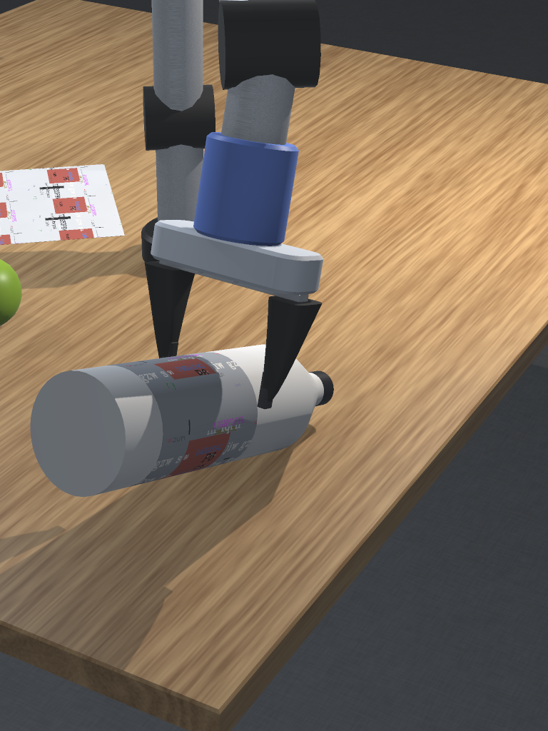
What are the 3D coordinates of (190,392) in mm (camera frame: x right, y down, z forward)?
(-60, 19, 1042)

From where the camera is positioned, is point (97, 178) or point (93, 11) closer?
point (97, 178)

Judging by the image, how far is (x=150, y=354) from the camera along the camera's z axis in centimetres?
135.8

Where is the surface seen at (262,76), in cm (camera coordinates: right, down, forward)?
(-0.8, -21.0, 104.9)

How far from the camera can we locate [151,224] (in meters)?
1.53

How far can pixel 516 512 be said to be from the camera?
8.455 ft

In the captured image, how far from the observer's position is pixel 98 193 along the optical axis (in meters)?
1.69

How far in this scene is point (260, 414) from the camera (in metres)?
1.11

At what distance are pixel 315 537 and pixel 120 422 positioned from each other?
214 mm

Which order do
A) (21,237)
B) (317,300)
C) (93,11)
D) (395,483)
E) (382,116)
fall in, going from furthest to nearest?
(93,11)
(382,116)
(21,237)
(317,300)
(395,483)

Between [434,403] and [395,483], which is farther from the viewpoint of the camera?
[434,403]

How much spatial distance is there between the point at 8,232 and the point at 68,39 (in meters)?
0.70

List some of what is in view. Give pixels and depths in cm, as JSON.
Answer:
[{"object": "bottle", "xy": [165, 417], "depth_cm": 101.2}]

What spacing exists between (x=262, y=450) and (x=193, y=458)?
10.2 cm

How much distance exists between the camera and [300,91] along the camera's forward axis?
200.4 cm

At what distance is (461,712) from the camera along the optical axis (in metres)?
2.14

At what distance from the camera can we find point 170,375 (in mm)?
1040

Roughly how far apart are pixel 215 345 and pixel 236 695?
476 millimetres
